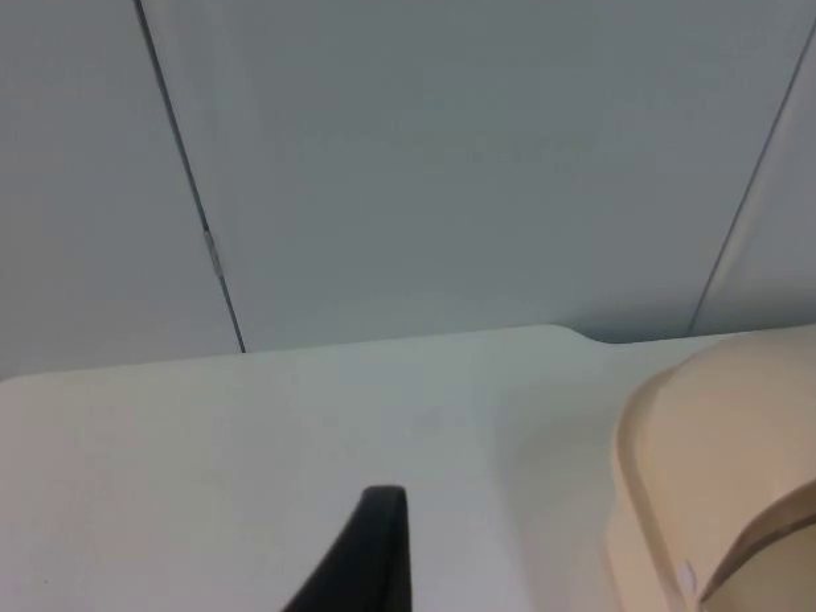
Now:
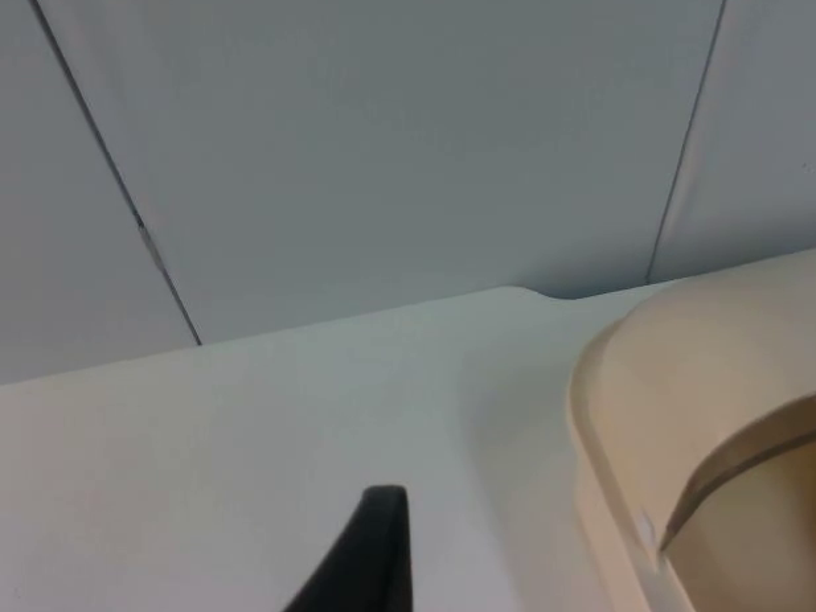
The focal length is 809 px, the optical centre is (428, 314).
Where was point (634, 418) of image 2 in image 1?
[684, 466]
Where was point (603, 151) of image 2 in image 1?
[663, 200]
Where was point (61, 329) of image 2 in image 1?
[113, 324]
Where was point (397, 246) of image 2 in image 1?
[449, 274]
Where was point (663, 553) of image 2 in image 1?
[703, 604]
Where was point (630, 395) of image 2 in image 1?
[682, 443]
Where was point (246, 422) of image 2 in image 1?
[283, 433]
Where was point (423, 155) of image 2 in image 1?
[487, 187]
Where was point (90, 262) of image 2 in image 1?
[152, 261]
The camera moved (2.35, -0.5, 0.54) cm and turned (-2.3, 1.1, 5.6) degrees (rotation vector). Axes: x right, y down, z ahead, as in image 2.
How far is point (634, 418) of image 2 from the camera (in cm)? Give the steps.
In image 1: (684, 466)
Lens distortion: small
With the camera's turn undone = (684, 466) rotated by (2.3, -1.1, -5.6) degrees = (677, 407)
Disparity in x = 677 - 634 = 43 px
Pixels from centre = 677 - 428 = 249 px
Depth = (focal length × move right - pixels from centre × move ahead) / disparity = (809 × 2.35 - 249 × 0.54) / 43 = (1901.15 - 134.46) / 43 = 1766.69 / 43 = 41.1 cm
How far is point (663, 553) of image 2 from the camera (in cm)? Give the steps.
In image 1: (703, 604)
Lens distortion: small
With the camera's turn undone = (703, 604) rotated by (2.3, -1.1, -5.6) degrees = (707, 539)
Disparity in x = 707 - 663 = 44 px
Pixels from centre = 707 - 428 = 279 px
Depth = (focal length × move right - pixels from centre × move ahead) / disparity = (809 × 2.35 - 279 × 0.54) / 44 = (1901.15 - 150.66) / 44 = 1750.49 / 44 = 39.8 cm
